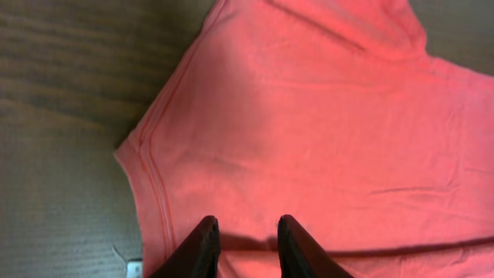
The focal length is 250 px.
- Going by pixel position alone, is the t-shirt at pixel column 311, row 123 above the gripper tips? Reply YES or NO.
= YES
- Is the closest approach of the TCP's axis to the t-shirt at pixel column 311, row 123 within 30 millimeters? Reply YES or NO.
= NO
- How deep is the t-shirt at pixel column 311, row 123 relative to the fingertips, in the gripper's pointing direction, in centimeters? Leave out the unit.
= 14.6
